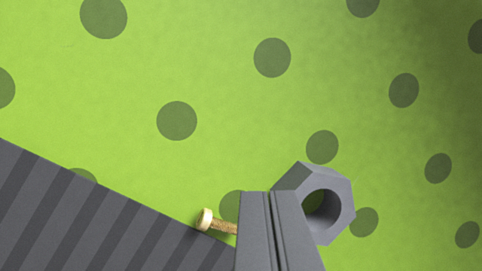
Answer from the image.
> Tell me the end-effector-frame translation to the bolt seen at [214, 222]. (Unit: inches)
left 0.8 inches / down 2.0 inches / forward 2.8 inches
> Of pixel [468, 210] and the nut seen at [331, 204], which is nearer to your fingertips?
the nut seen at [331, 204]
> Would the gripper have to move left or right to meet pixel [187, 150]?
left
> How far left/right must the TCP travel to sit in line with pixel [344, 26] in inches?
right 1.9 inches
